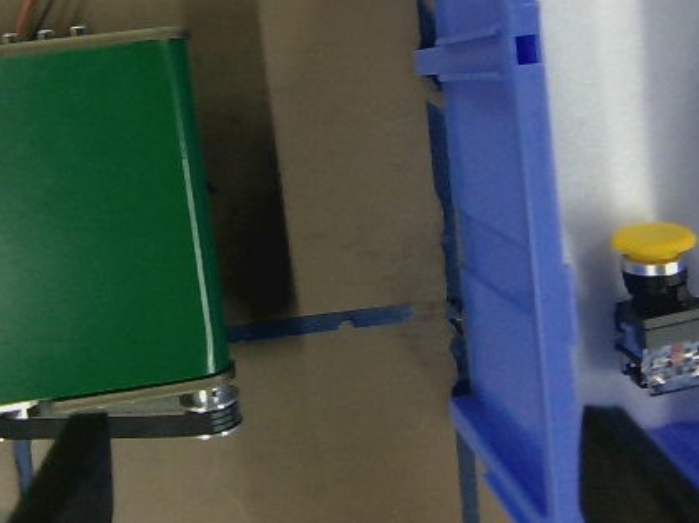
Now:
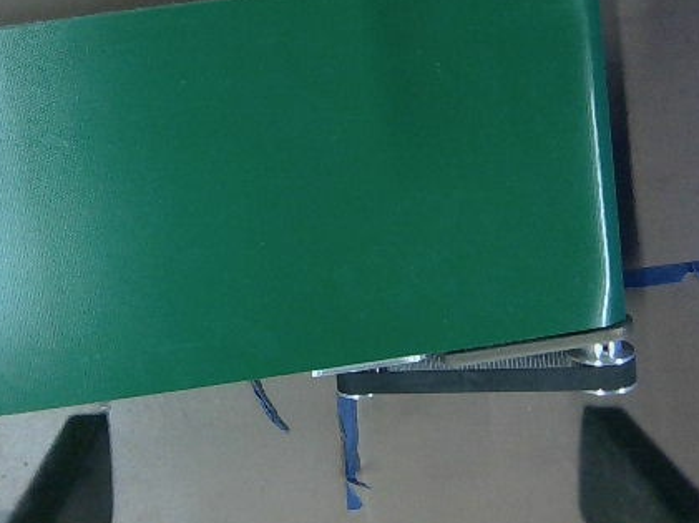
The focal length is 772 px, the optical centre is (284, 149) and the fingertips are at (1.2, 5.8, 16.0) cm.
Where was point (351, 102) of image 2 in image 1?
out of view
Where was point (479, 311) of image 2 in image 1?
[83, 362]
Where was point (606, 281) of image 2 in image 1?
[208, 332]
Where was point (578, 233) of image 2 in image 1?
[177, 289]
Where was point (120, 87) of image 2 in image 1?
out of view
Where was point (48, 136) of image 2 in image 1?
out of view
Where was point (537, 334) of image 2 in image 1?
[139, 382]
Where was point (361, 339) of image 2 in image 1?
out of view
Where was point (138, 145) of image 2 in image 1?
out of view
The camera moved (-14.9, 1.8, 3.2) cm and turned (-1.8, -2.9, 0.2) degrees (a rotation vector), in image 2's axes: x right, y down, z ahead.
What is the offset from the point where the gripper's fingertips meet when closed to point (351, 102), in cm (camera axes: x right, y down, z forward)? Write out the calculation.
In image 1: out of view, so can't triangulate
Depth by eye ≈ 29.9 cm
Right of the camera = (x − centre x) × depth ÷ focal length = (351 − 284) × 29.9 ÷ 772 = 2.6 cm
Down from the camera = (y − centre y) × depth ÷ focal length = (102 − 149) × 29.9 ÷ 772 = -1.8 cm
Offset = (right, down, depth) − fingertips = (2.6, -1.8, 29.9) − (1.2, 5.8, 16.0) = (1.4, -7.6, 13.9) cm
Between the fingers? no
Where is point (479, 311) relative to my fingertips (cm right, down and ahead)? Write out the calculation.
In image 1: (83, 362)
Lens distortion: small
Without the rotation = (83, 362) rotated by (1.8, 2.9, -0.2) degrees = (126, 334)
Shift in x = 126 − 479 = -353 px
Pixels from centre = 126 − 284 = -158 px
Depth = (focal length × move right − pixels from centre × move ahead) ÷ shift = (772 × (-14.9) − (-158) × 3.2) ÷ (-353) = (-11502.8 − (-505.6)) ÷ (-353) = -10997.2 ÷ (-353) = 31.2 cm
Right of the camera = (x − centre x) × depth ÷ focal length = (479 − 284) × 31.2 ÷ 772 = 7.9 cm
Down from the camera = (y − centre y) × depth ÷ focal length = (311 − 149) × 31.2 ÷ 772 = 6.5 cm
Offset = (right, down, depth) − fingertips = (7.9, 6.5, 31.2) − (1.2, 5.8, 16.0) = (6.7, 0.7, 15.2) cm
Between the fingers? no
